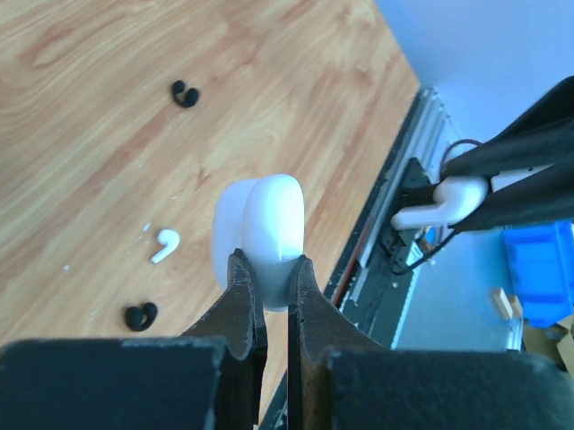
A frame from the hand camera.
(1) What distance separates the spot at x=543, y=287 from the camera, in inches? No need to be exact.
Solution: It's roughly 34 inches from the lens.
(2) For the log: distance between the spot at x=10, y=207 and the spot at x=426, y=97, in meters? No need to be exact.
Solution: That's roughly 0.72 meters.
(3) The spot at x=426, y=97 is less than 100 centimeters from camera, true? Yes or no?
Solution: yes
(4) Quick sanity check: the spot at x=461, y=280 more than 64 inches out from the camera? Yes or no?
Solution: no
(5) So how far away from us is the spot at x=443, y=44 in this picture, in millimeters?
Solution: Looks like 722 millimeters.
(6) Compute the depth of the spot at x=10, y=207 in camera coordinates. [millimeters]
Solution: Depth: 265 millimeters.
